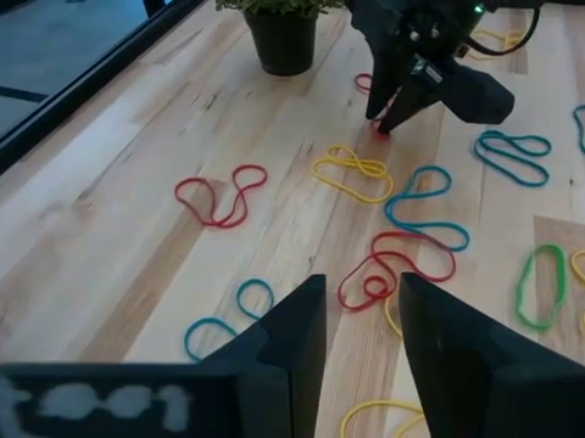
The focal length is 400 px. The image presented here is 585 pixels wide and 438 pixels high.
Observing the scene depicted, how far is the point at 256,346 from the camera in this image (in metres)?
0.07

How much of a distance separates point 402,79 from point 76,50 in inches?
101.60

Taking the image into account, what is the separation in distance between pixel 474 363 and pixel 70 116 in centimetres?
50.9

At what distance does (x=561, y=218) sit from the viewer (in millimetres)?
306

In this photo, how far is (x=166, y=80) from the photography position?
499mm

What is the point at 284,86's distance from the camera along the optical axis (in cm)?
46.8

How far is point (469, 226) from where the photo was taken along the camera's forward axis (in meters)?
0.31

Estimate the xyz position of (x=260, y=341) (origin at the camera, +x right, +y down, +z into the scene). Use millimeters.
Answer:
(-5, 21, 68)

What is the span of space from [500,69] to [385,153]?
21.4 centimetres

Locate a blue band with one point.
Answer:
(436, 225)

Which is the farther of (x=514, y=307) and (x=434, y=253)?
(x=434, y=253)

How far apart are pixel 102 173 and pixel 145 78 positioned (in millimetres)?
168

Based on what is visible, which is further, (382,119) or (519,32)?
(519,32)

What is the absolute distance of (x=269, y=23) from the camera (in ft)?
1.39

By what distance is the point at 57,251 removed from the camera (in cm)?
33.9

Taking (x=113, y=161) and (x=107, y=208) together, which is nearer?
(x=107, y=208)

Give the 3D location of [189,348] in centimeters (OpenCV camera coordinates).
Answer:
(-6.9, 8.8, 27.2)

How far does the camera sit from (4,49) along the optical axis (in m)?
2.47
